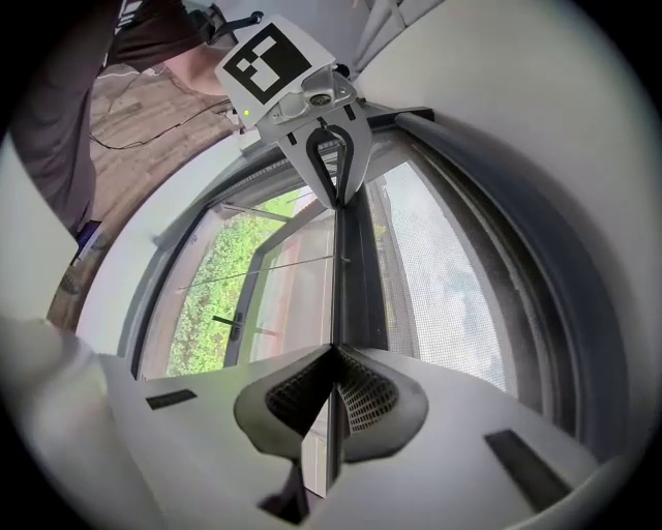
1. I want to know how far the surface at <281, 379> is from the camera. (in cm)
It's 6.0 centimeters away.
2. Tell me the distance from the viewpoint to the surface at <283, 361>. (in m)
I'd say 0.076 meters.
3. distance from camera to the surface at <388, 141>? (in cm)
Depth: 34.0 centimeters.
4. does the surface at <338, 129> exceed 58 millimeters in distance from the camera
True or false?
True
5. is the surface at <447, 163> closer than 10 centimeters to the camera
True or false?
False
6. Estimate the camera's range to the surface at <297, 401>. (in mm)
65 millimeters from the camera.
